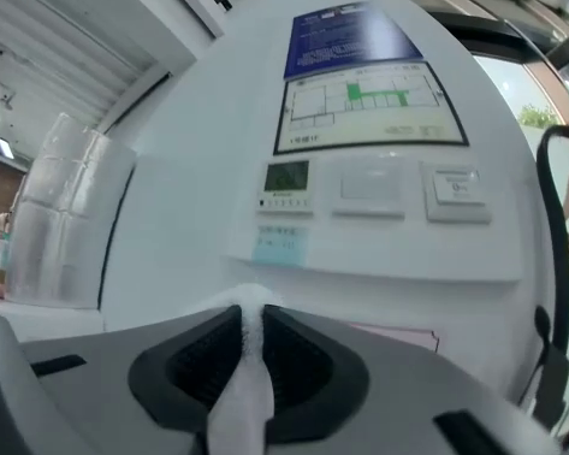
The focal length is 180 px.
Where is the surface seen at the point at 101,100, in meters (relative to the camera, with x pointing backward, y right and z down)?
(-1.083, -1.935, -1.377)

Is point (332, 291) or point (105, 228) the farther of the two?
point (105, 228)

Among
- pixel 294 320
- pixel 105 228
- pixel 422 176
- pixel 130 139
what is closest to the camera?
pixel 294 320

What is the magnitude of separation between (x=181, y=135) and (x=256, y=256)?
0.55m

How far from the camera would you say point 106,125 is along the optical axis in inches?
48.64

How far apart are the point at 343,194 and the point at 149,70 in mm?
1740

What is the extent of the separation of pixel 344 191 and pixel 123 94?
7.187ft

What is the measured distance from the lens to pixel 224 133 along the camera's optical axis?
0.43 meters

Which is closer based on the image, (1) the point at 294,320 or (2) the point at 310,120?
(1) the point at 294,320

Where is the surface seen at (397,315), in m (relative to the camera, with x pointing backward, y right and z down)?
(-0.222, 0.156, 0.120)

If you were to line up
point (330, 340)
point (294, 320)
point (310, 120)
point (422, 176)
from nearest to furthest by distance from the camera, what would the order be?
point (330, 340) → point (294, 320) → point (422, 176) → point (310, 120)

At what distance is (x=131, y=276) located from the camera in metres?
0.43

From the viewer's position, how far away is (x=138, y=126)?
0.77m

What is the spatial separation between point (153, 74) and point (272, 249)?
159.7 cm

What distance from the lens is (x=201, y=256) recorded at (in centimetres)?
35.6

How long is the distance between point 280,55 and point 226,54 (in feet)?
1.52

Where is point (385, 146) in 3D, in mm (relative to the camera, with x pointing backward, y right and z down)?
(-235, 148, -113)

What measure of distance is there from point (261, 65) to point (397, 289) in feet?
2.28

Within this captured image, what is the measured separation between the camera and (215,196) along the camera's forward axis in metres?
0.38

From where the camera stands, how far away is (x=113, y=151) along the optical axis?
493 mm

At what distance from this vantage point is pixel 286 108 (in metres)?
0.32

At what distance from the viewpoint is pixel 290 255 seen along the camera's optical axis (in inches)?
9.65

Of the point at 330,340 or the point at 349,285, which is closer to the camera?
the point at 330,340
